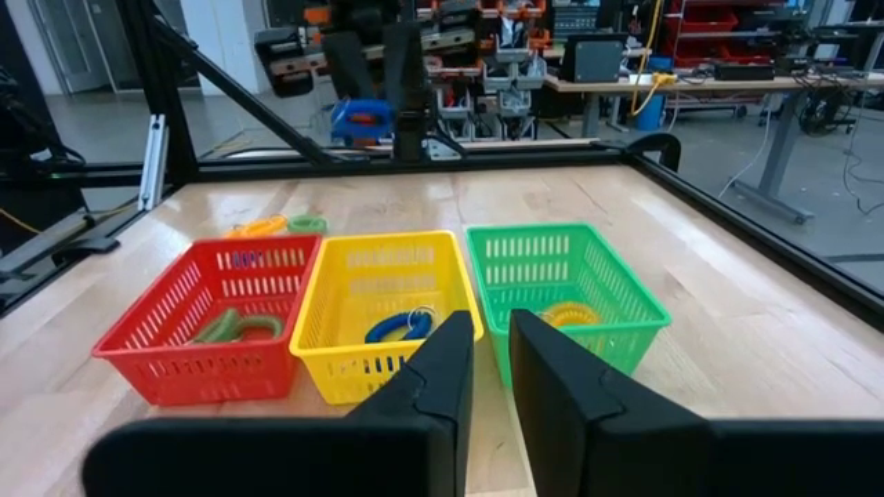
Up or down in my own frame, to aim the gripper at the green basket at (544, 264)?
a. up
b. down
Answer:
b.
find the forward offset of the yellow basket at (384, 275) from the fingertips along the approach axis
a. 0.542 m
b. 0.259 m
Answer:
b.
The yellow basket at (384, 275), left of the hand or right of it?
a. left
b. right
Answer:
a.
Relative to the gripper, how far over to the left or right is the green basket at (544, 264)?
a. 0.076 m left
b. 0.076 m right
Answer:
b.
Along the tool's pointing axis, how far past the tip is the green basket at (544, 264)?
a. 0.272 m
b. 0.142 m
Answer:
a.
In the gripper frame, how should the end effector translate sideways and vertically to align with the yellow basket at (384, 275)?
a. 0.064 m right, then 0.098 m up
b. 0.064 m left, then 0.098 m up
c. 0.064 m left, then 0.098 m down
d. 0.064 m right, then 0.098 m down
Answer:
c.
